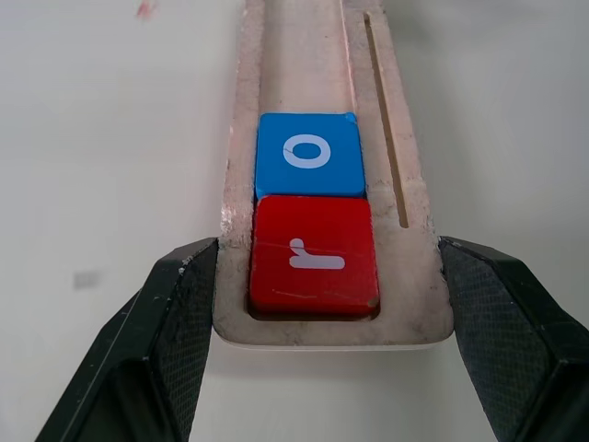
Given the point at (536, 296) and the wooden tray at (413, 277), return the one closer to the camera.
The point at (536, 296).

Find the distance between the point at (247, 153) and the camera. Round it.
11 cm.

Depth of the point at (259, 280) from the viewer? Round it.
9 cm.

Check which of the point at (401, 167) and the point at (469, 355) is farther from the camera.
The point at (401, 167).

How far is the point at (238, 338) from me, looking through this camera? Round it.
9 cm.

